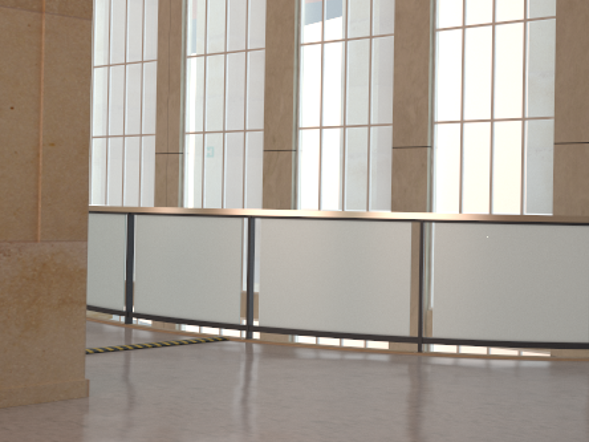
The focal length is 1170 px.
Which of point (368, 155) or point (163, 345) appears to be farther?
point (368, 155)

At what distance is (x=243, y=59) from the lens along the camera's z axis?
80.5 ft

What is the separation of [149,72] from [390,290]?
13114 millimetres

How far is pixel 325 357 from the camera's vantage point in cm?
1424

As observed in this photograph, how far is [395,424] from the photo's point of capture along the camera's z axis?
9.97 meters

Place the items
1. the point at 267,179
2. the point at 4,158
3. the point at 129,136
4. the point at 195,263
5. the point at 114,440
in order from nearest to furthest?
the point at 114,440 → the point at 4,158 → the point at 195,263 → the point at 267,179 → the point at 129,136

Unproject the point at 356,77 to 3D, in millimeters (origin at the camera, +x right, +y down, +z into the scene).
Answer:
(1178, -2749, 22521)

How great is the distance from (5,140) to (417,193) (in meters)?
12.1

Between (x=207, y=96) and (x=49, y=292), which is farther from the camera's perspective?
(x=207, y=96)

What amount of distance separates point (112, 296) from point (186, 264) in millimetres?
1857

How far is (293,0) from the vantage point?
23386 mm

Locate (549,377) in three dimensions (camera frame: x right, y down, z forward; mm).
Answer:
(2786, 1709, 13010)

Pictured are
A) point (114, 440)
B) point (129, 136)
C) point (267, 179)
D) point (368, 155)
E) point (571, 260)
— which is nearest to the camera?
point (114, 440)

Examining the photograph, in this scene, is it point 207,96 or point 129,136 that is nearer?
point 207,96

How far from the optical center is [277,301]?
15.6m

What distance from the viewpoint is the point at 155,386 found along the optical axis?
11632mm

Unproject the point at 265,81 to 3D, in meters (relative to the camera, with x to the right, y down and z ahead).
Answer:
(-0.59, -2.84, 23.89)

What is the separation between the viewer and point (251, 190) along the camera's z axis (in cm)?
2435

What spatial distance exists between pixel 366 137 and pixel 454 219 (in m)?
7.84

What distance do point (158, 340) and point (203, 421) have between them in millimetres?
5847

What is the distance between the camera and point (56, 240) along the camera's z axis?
34.9 feet

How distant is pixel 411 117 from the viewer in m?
21.5

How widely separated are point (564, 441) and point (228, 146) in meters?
16.1
